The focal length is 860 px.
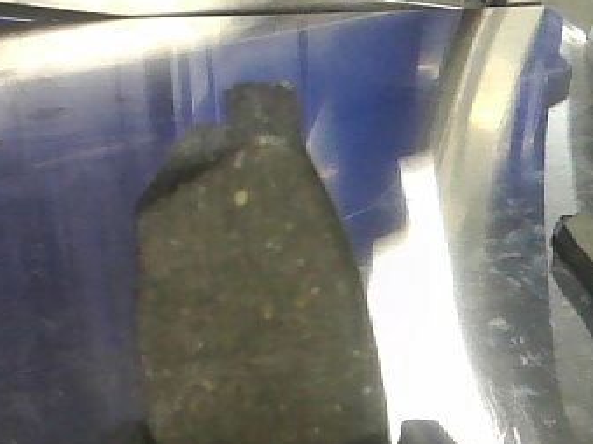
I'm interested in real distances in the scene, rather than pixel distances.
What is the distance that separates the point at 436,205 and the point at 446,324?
0.11 metres

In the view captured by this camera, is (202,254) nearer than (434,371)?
Yes

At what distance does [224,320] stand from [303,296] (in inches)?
0.42

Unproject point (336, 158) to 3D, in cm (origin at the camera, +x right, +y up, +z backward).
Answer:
(2.6, 4.1, -55.9)

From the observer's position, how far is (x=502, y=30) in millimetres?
758

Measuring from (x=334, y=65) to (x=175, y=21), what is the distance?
0.13 m

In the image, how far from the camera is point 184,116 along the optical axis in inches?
22.25

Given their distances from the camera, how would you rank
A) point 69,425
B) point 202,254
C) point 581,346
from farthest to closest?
point 581,346 > point 69,425 > point 202,254

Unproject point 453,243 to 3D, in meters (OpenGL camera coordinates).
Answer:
(0.092, -0.013, -0.507)

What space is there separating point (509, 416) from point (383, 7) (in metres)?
0.45

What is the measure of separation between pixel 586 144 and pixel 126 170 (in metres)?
0.33

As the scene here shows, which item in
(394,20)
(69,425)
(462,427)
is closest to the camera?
(69,425)

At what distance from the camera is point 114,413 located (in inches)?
14.39

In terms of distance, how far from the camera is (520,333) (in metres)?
0.46

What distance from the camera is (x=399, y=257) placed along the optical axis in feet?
1.60

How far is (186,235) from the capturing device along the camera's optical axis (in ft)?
0.37

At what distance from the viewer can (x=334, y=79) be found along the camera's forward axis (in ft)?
2.10

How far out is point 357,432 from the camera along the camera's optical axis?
11.0 cm

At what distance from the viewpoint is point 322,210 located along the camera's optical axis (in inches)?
4.52

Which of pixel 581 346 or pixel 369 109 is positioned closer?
pixel 581 346

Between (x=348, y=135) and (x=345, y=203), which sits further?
(x=348, y=135)

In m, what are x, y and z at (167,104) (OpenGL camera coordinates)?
(-0.086, 0.078, -0.573)
